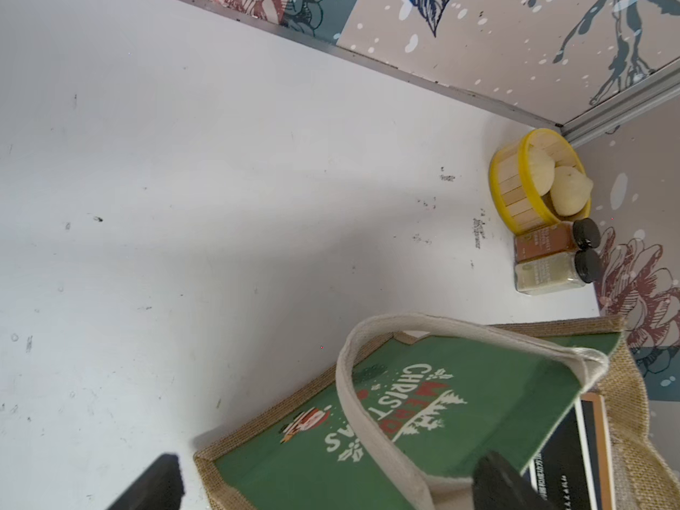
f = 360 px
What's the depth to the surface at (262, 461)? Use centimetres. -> ~27.8 centimetres.
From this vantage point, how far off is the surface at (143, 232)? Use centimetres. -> ~33.8 centimetres.
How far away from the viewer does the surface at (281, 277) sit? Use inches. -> ~15.5 inches.
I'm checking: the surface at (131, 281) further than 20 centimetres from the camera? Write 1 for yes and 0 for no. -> 1
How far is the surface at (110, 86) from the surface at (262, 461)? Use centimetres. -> ~35.9 centimetres.
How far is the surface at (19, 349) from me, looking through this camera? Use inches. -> ~10.8 inches.
